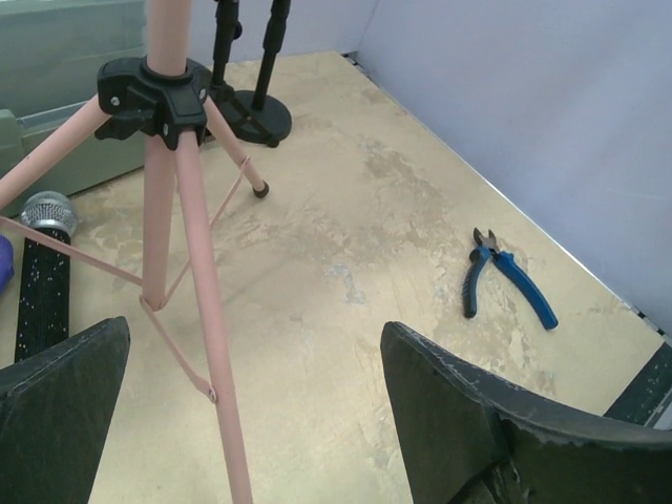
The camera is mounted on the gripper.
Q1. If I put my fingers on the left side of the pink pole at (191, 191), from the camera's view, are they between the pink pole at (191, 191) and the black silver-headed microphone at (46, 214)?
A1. Yes

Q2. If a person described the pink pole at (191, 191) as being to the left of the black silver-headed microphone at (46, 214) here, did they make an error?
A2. Yes

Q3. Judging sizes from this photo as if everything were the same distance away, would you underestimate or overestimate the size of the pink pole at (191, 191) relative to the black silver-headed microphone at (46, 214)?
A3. Overestimate

